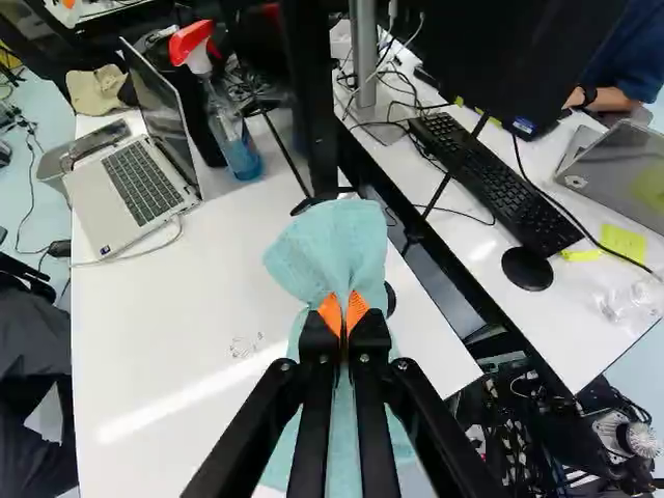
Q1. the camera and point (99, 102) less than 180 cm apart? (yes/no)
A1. Yes

